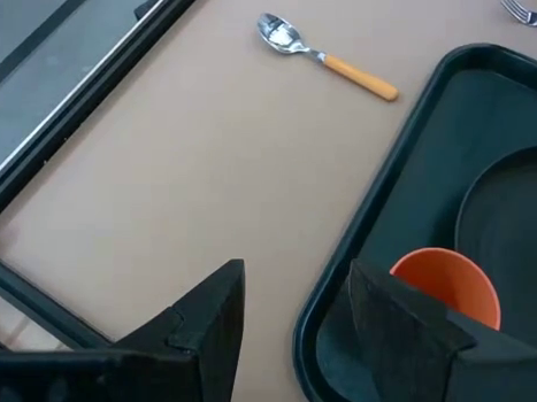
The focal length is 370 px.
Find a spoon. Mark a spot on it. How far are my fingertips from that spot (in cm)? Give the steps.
Where the fingertips would meet: pixel (298, 276), depth ≈ 11.0 cm
Spoon: pixel (279, 33), depth ≈ 45.4 cm
Forward = object depth - fingertip depth = 45.4 - 11.0 = 34.4 cm
Right of the fingertips ≈ 0.9 cm
Down from the fingertips ≈ -23.6 cm
Total distance = √(forward² + right² + down²) = √(34.4² + 0.9² + (-23.6)²) = 41.7 cm
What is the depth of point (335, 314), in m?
0.355
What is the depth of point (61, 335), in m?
0.345
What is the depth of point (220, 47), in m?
0.453
